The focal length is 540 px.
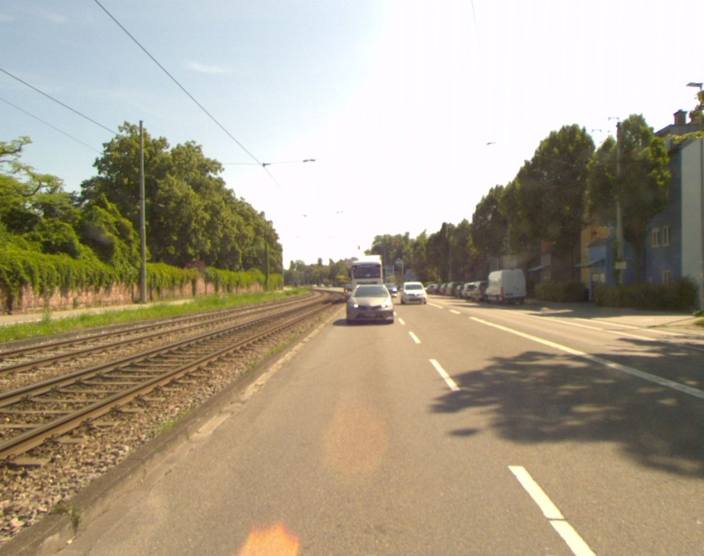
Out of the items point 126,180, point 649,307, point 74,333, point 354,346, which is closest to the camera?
point 354,346

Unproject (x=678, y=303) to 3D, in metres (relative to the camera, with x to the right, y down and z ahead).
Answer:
(18.47, 1.47, 29.71)

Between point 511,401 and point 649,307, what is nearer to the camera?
point 511,401

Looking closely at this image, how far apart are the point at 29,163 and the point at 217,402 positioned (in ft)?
135

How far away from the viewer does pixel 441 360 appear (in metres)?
10.9

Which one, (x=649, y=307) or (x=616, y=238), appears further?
(x=616, y=238)

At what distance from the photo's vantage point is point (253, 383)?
8571mm

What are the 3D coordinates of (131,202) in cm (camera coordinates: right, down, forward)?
(-2012, -687, 5041)

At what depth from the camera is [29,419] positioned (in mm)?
6928

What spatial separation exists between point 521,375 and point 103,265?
26.5m

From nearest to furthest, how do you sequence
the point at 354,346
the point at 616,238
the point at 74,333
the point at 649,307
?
the point at 354,346, the point at 74,333, the point at 649,307, the point at 616,238

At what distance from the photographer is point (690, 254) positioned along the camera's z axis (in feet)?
99.3

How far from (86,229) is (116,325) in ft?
47.6

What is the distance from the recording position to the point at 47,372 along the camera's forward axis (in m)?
10.5

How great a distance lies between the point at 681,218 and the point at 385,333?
23079 mm

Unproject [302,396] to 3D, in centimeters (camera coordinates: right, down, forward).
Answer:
(-71, 174, 790)

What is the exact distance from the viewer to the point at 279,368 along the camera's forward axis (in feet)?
35.2

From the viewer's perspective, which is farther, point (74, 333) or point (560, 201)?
point (560, 201)

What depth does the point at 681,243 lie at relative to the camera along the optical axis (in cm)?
3048

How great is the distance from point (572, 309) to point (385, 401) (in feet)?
88.7

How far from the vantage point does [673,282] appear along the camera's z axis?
31182mm

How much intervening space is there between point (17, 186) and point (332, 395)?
139 feet

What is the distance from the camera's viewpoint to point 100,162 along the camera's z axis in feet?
182
